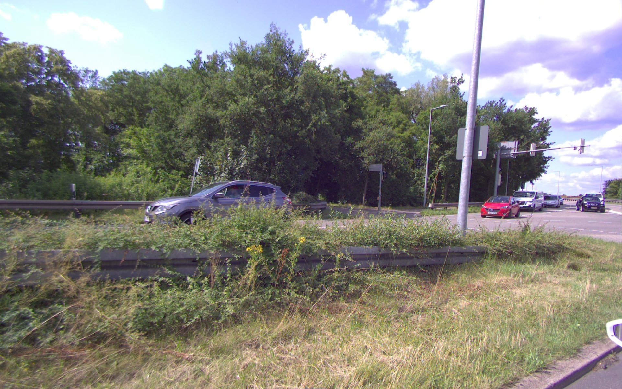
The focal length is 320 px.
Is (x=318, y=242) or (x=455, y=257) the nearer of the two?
(x=318, y=242)

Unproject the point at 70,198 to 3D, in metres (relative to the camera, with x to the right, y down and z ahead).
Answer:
(-8.96, 0.07, 11.74)

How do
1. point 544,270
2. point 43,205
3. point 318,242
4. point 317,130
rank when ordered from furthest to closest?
point 317,130
point 43,205
point 544,270
point 318,242

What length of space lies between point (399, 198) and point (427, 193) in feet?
13.4

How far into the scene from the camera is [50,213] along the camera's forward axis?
11.8 meters

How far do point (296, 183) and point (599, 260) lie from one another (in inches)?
570

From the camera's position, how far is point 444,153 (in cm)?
2980

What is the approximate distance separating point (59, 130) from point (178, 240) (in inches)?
1253

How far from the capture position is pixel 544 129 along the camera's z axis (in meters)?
44.4

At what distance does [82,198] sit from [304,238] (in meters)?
11.6

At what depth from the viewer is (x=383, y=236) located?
15.8 ft

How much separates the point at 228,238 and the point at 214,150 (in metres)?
14.6

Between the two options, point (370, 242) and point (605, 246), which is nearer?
point (370, 242)

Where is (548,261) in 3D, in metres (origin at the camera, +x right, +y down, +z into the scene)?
(4.67, 1.23, 6.33)

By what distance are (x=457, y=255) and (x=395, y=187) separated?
23.3m

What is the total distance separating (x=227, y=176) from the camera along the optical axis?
1616cm

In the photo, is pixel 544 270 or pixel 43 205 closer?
pixel 544 270

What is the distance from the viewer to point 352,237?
449cm

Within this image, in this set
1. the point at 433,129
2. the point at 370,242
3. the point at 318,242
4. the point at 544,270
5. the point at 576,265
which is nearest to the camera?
the point at 318,242

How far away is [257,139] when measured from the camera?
18.1 meters

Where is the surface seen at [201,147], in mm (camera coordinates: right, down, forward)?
(-6947, -2971, 19837)

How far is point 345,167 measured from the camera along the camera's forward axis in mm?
27208

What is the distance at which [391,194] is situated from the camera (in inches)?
1120
